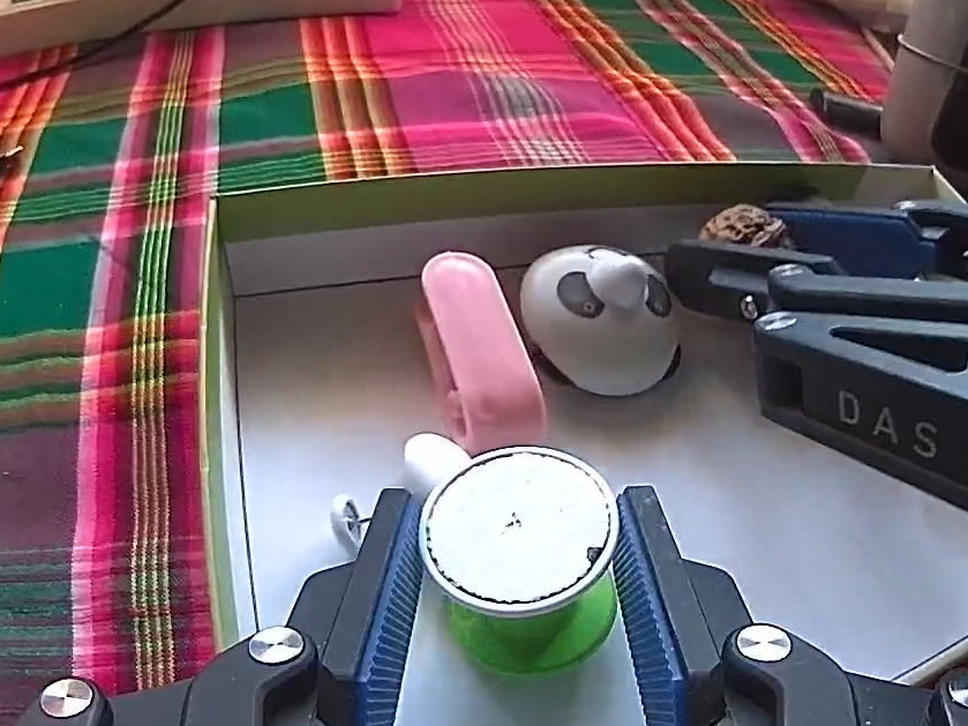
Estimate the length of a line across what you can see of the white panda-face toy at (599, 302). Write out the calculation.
Real span ≈ 3.8 cm
Edge pixels: (599, 246), (599, 396)
Span in the image = 396 - 246 = 150 px
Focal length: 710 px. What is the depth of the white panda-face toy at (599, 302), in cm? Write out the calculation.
Depth = focal length × real span / span in the image = 710 × 3.8 / 150 = 18.0 cm
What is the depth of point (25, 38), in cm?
26.8
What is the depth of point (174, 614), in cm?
12.7
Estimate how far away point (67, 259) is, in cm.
18.6
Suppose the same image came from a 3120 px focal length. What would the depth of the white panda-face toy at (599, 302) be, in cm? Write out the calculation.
Depth = focal length × real span / span in the image = 3120 × 3.8 / 150 = 79.0 cm
